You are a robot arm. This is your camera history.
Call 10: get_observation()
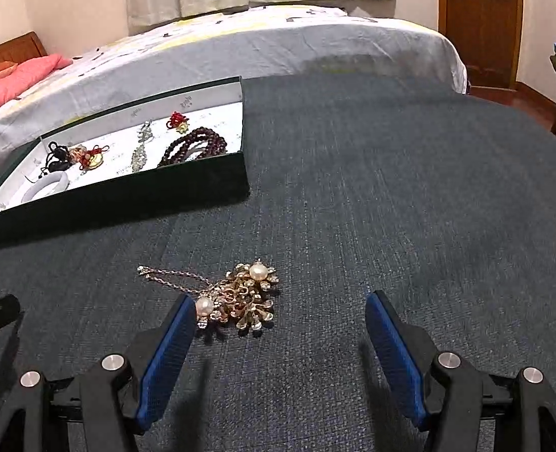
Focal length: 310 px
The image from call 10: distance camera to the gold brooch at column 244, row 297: 15.3 centimetres
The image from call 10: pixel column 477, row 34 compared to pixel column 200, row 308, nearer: pixel column 200, row 308
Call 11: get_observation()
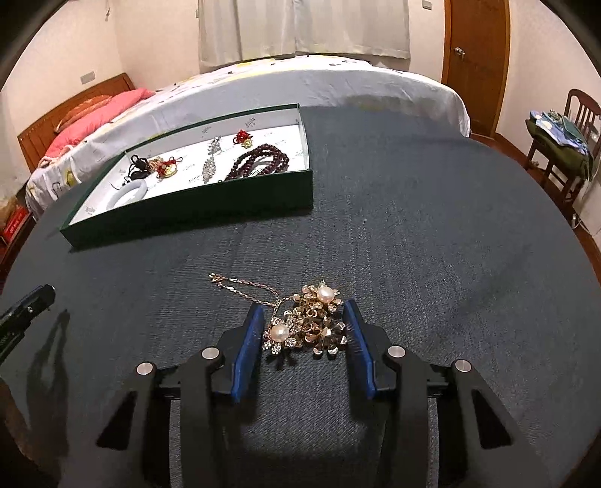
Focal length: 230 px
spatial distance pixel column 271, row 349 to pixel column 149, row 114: 69.7 centimetres
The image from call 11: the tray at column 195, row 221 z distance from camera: 18.7 centimetres
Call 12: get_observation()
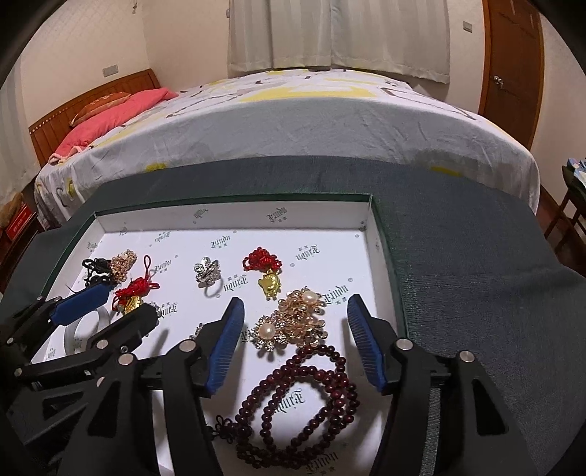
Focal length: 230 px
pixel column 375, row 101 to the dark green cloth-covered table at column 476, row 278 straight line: 28.7 centimetres
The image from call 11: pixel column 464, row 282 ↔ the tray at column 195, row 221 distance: 21.9 centimetres
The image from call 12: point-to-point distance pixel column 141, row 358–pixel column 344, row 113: 38.2 centimetres
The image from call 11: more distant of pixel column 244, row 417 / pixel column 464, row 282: pixel column 464, row 282
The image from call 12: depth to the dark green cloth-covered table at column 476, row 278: 14.3 centimetres
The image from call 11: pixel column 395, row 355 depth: 7.3 centimetres
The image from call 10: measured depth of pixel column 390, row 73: 52.7 centimetres
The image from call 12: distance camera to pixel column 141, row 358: 11.7 centimetres
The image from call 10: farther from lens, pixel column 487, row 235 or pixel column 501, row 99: pixel column 501, row 99
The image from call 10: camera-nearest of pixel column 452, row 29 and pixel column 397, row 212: pixel column 397, row 212
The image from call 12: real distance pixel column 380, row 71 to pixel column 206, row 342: 175.4 centimetres
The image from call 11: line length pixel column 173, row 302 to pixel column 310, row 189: 13.0 centimetres
